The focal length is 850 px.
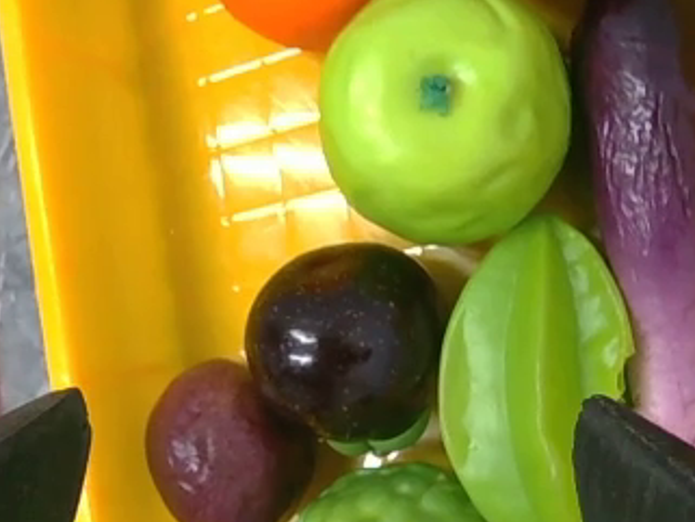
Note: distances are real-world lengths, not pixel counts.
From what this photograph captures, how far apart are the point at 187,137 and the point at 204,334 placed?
8.0 cm

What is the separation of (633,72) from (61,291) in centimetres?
19.9

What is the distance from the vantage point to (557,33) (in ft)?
0.917

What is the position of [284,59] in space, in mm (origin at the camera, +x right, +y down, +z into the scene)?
(-24, -76, 329)

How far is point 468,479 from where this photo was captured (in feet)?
0.820

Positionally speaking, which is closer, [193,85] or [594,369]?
[594,369]

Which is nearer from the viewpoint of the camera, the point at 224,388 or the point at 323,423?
the point at 323,423

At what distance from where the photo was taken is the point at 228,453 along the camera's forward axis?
0.908ft

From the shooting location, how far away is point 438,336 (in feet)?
0.866

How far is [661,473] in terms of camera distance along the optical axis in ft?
0.339

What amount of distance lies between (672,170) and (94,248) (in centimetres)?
20.0

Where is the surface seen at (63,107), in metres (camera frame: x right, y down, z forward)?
(-0.104, -0.056, 0.316)

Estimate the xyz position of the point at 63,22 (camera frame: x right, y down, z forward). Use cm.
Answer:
(-10.6, -8.9, 32.3)

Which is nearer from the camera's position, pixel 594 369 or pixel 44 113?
pixel 594 369

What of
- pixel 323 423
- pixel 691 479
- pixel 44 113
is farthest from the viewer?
pixel 44 113

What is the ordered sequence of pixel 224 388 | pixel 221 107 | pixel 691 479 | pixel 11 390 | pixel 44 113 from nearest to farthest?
pixel 691 479 → pixel 224 388 → pixel 44 113 → pixel 221 107 → pixel 11 390

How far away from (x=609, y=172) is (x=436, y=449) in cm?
11.5

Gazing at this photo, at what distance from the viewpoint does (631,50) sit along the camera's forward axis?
9.29 inches

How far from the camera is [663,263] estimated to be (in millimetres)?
233

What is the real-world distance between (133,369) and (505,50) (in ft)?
0.587

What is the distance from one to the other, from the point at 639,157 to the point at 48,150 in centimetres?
20.0

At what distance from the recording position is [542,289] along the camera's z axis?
243mm

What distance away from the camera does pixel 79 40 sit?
32.8 cm
